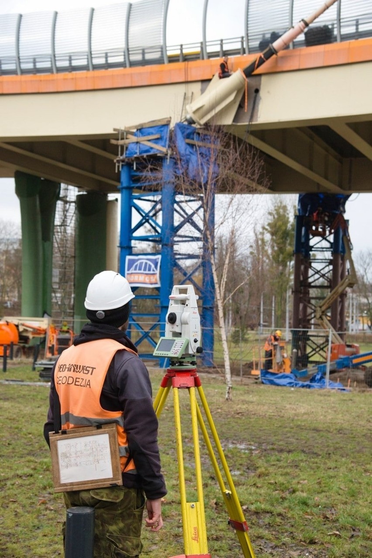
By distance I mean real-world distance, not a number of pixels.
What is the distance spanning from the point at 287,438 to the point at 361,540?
4676 mm

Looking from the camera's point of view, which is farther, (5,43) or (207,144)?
(5,43)

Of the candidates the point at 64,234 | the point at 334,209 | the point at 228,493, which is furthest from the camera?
the point at 64,234

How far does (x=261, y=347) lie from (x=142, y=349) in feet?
20.6

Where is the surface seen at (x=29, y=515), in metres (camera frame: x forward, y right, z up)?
(6.17, -1.49, -2.25)

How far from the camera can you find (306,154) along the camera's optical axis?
2677cm

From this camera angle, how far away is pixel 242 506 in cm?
652

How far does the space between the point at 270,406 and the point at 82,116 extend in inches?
591

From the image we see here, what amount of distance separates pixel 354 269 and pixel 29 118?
14.8m

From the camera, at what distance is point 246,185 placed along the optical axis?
19312 mm

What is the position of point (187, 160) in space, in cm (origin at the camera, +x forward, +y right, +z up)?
(2003, 6, 367)

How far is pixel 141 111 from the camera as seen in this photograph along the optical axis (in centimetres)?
2350

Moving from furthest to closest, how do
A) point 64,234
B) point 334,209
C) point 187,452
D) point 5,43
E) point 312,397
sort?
point 64,234 → point 334,209 → point 5,43 → point 312,397 → point 187,452

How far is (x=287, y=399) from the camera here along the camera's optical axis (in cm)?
1577

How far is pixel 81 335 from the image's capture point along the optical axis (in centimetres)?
343

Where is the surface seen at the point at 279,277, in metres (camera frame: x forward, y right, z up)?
(43.22, 6.26, 0.09)

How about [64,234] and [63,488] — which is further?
[64,234]

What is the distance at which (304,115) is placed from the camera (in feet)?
68.0

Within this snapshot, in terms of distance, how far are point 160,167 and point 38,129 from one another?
20.0ft

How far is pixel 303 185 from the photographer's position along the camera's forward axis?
3044 cm

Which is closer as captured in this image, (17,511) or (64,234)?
(17,511)

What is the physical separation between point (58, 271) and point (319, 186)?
57.6ft

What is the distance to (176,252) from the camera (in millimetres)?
22750
